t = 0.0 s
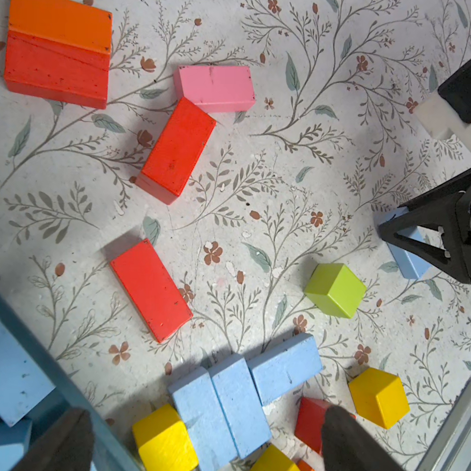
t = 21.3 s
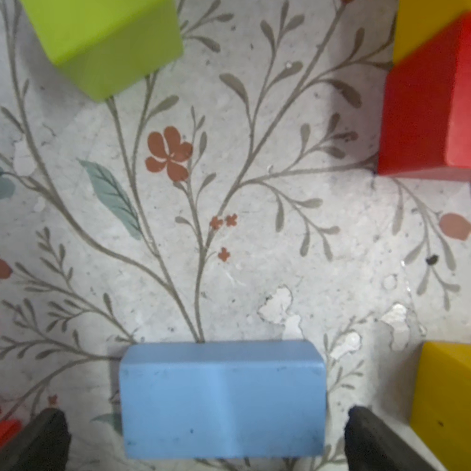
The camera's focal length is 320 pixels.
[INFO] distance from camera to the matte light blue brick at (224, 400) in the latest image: 10 cm
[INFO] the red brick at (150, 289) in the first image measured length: 6 cm
